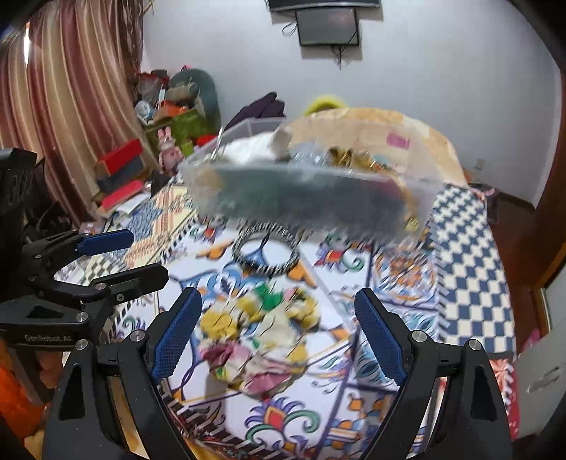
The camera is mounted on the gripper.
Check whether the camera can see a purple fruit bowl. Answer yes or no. No
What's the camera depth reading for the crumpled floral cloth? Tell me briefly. Maybe 12.7 centimeters.
